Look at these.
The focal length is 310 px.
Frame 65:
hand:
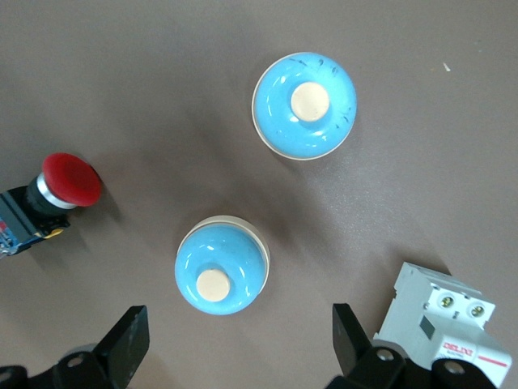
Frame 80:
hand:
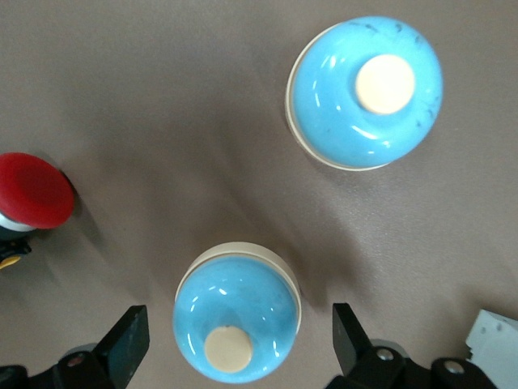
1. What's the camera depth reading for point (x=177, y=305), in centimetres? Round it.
14
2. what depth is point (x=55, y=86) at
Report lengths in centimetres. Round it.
15
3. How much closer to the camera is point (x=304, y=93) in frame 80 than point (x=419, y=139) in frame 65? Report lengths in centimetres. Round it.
8
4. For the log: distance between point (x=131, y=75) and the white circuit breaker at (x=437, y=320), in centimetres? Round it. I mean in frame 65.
24
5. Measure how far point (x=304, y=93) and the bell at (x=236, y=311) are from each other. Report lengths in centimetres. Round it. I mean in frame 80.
9
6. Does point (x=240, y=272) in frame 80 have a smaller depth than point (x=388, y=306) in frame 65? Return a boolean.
true
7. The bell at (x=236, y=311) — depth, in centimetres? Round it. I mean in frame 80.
13
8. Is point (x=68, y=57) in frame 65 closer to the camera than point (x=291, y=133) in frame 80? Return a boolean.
false
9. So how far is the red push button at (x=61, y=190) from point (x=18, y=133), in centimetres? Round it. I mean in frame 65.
7
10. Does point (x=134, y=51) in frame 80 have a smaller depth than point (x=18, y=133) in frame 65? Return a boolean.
true
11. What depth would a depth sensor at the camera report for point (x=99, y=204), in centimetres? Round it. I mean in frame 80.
16
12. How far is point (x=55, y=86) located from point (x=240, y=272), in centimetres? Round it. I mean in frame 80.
13
